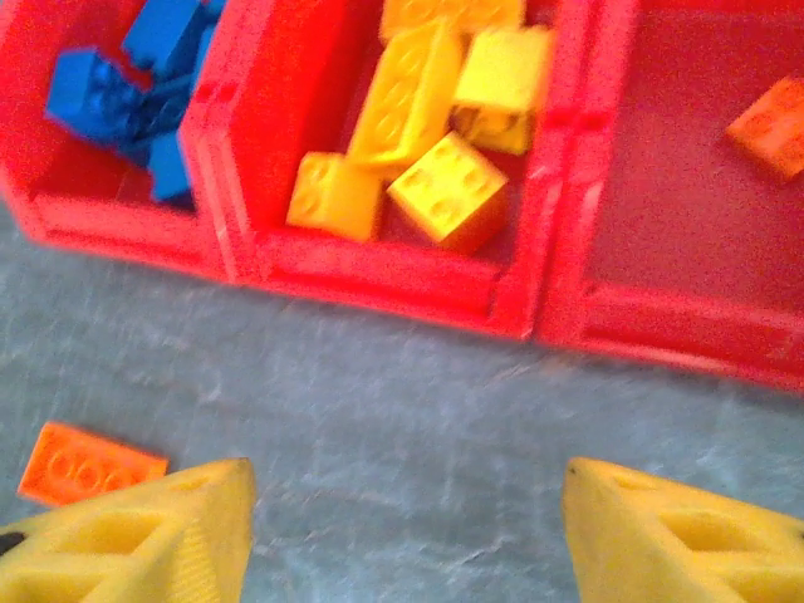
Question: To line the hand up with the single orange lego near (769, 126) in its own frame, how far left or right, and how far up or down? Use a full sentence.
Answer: The gripper should go 14.6 cm to the right and 4.9 cm up.

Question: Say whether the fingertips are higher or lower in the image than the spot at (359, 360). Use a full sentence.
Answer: The fingertips are lower in the image.

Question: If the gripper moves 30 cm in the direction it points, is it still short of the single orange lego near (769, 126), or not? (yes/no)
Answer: no

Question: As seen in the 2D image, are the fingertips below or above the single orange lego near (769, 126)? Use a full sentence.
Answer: In the 2D image, the fingertips are below the single orange lego near (769, 126).

